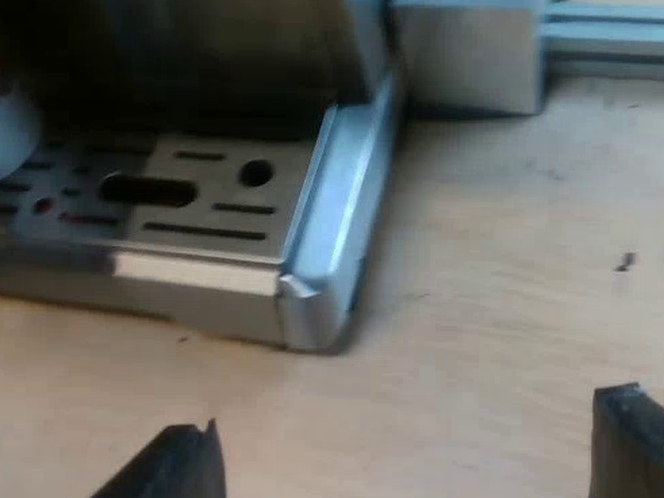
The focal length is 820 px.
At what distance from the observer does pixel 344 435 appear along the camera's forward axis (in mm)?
400

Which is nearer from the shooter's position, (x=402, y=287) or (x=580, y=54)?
(x=402, y=287)

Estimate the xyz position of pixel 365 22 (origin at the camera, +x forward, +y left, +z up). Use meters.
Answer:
(0.429, -0.018, 0.116)

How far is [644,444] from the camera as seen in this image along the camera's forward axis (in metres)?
0.096

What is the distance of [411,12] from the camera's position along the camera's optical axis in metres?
0.447

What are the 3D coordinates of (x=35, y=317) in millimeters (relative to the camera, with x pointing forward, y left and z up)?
(479, 166, -39)

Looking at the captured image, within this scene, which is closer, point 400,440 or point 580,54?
point 400,440

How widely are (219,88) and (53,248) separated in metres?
0.124

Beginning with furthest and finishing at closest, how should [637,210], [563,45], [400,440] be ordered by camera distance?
1. [563,45]
2. [637,210]
3. [400,440]

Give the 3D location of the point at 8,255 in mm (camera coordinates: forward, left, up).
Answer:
(440, 166, -4)

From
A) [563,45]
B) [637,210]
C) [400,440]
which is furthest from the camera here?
[563,45]

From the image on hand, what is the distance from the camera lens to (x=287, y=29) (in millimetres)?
421

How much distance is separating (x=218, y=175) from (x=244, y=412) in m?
0.122

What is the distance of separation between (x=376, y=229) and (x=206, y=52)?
131 mm

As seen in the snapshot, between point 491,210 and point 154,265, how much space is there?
18.4 centimetres

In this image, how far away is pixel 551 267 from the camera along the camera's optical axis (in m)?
0.429

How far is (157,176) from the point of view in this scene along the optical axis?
443 mm

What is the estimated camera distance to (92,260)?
42.3cm

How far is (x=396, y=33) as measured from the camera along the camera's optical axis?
462mm

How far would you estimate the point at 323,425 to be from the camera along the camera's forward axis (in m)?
0.405

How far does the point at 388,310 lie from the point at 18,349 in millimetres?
206

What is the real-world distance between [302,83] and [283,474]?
20.5 cm
